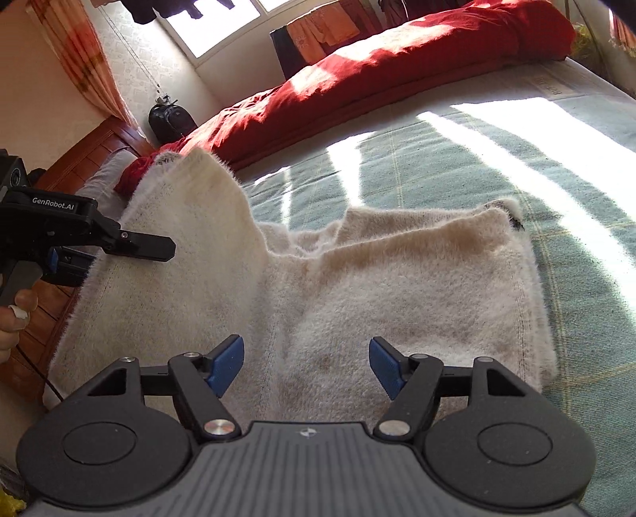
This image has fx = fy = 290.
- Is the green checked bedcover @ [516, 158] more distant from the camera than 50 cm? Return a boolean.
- false
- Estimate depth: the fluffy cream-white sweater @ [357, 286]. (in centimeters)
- roughly 28.4 cm
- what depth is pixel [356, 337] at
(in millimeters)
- roughly 250 mm
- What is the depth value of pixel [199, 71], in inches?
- roughly 83.6 in
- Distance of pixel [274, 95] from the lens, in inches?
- roughly 35.3 in
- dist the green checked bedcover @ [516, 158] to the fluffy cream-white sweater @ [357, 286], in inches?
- roughly 12.1 in
